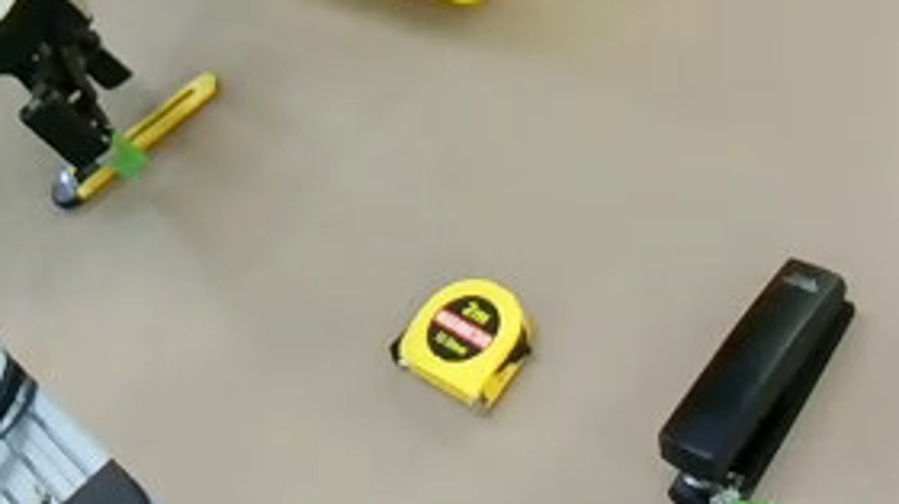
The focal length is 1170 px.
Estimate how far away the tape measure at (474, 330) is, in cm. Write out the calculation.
Real size ~ 5.9 cm
Endpoints: (435, 386), (504, 290)
Size in the image = sqrt((504 - 435)**2 + (386 - 290)**2) = 118 px
Depth = focal length * real size / size in the image = 1170 * 5.9 / 118 = 58.5 cm
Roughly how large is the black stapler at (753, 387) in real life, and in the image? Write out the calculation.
Real size ~ 11.8 cm
Endpoints: (678, 501), (830, 274)
Size in the image = sqrt((830 - 678)**2 + (501 - 274)**2) = 273 px
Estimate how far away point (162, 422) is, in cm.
65.5
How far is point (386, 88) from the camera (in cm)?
74.1
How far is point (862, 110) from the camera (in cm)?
56.6
